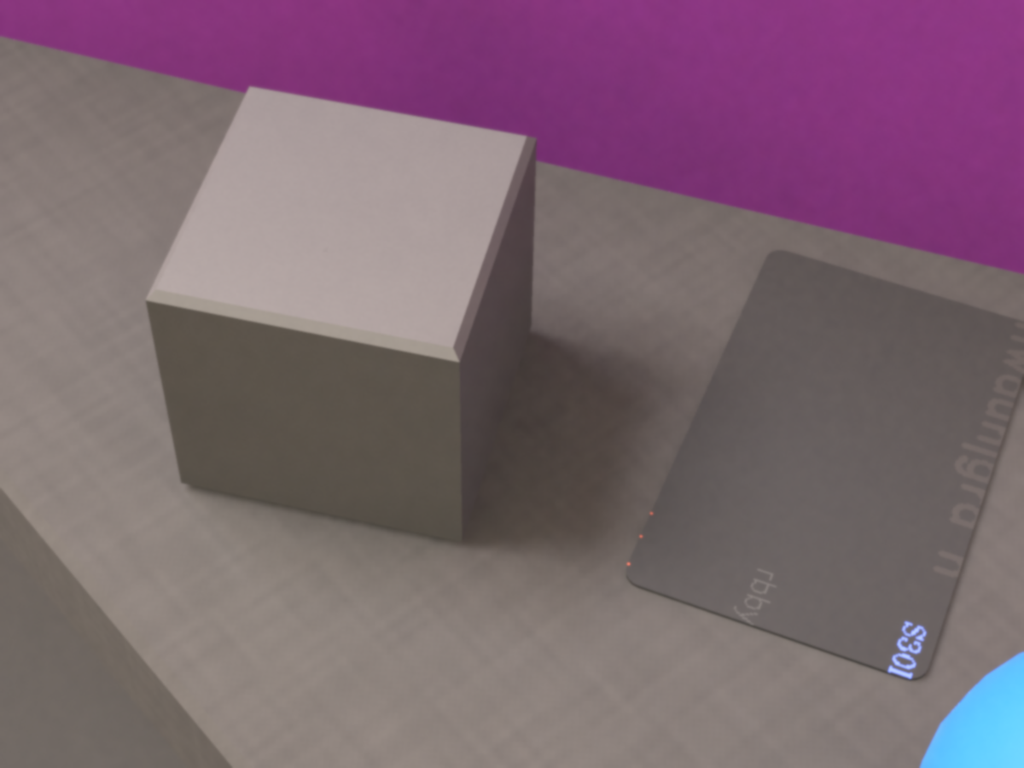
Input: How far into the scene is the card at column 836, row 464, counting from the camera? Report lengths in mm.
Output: ~366 millimeters
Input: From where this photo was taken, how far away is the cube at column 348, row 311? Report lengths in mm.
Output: ~320 millimeters
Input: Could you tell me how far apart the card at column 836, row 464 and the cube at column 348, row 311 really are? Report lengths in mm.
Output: ~100 millimeters
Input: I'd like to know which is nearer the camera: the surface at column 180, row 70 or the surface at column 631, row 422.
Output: the surface at column 631, row 422
